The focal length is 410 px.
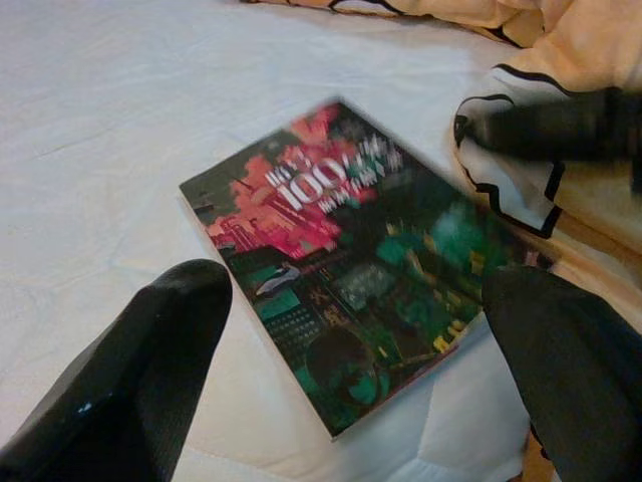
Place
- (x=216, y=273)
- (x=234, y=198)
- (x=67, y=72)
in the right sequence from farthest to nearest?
(x=67, y=72) > (x=234, y=198) > (x=216, y=273)

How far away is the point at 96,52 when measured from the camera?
0.483 m

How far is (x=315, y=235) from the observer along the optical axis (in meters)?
0.251

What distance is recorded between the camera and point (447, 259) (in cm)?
22.6

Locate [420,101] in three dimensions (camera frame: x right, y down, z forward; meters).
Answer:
(0.077, -0.110, 0.322)

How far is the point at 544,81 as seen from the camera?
0.267 metres

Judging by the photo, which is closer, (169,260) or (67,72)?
(169,260)

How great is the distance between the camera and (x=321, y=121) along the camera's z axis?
31.4 cm

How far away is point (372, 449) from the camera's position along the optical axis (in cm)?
19.7

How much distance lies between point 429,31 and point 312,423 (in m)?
0.372

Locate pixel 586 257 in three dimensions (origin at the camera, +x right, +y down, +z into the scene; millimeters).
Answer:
(137, 10, 209)

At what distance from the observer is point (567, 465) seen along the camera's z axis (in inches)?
2.73

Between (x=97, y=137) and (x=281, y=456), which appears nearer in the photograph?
(x=281, y=456)

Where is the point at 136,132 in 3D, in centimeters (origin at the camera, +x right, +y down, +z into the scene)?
(-16.9, -9.6, 36.0)

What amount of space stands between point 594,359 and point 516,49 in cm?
36.5

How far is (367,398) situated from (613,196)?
167 millimetres

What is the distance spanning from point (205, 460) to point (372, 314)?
0.356 feet

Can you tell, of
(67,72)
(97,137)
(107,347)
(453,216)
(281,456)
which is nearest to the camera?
(107,347)

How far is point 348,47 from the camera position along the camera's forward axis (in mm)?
403

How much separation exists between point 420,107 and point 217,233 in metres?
0.185

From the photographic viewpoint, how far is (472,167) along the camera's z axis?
0.824 feet

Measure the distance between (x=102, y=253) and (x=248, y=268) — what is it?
10.8 cm

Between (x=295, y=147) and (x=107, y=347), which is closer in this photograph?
(x=107, y=347)
